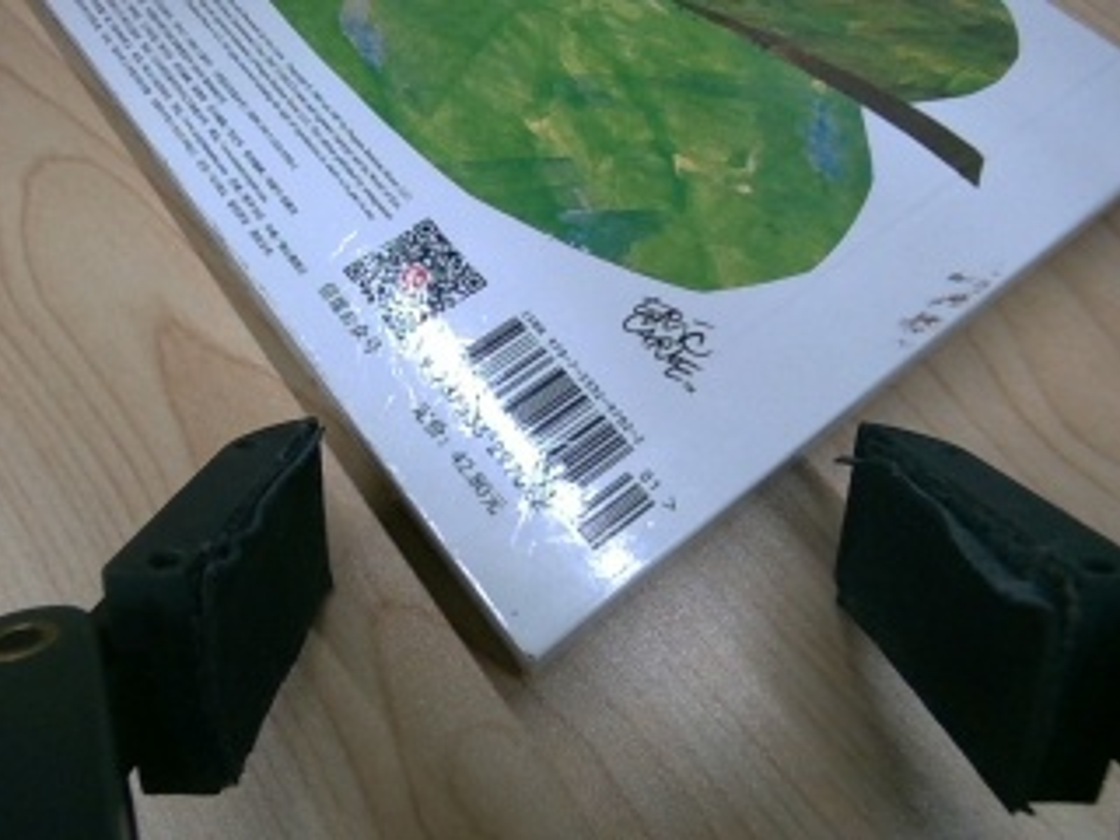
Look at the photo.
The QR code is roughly 12 millimetres across.
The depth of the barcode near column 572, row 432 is 87 millimetres.
